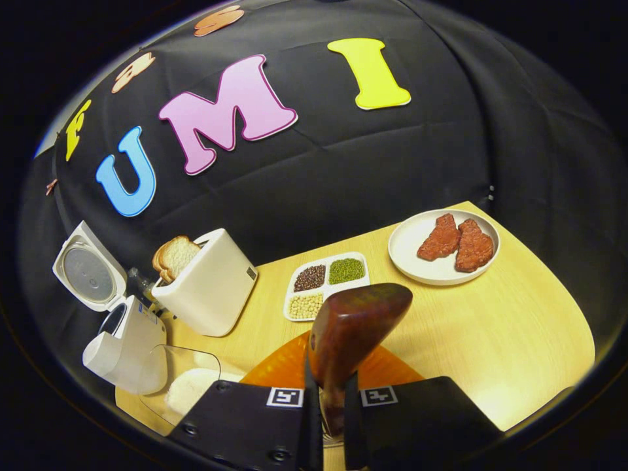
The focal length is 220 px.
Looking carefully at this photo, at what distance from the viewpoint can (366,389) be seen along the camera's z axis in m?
0.062

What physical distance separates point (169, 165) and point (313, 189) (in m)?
0.440

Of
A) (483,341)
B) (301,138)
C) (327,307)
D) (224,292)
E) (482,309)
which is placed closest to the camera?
(327,307)

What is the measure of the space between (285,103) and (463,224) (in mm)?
494

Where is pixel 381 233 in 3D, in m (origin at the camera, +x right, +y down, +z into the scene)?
(0.148, -0.006, 0.445)

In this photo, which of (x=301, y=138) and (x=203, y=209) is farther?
(x=203, y=209)

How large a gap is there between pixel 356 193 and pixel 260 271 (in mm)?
339

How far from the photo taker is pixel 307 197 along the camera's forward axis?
54.5 cm

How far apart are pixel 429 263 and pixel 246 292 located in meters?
0.376

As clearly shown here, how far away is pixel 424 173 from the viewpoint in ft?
1.678

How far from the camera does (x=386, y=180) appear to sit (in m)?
0.523

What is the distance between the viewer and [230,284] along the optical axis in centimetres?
40.6

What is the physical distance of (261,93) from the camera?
393 mm

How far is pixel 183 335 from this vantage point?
396 millimetres

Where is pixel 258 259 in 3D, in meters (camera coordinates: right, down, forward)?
(-0.177, 0.084, 0.643)

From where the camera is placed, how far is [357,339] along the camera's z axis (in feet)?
0.206

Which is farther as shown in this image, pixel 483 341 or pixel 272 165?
pixel 272 165

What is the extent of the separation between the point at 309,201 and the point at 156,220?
52.3cm

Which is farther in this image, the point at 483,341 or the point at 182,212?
the point at 182,212

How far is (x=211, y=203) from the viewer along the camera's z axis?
1.776ft

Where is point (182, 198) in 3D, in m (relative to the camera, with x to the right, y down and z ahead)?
(-0.391, -0.125, 0.527)

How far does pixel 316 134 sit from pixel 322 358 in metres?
0.512

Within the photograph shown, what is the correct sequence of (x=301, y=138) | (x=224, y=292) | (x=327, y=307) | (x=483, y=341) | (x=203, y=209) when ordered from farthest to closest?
1. (x=203, y=209)
2. (x=301, y=138)
3. (x=224, y=292)
4. (x=483, y=341)
5. (x=327, y=307)
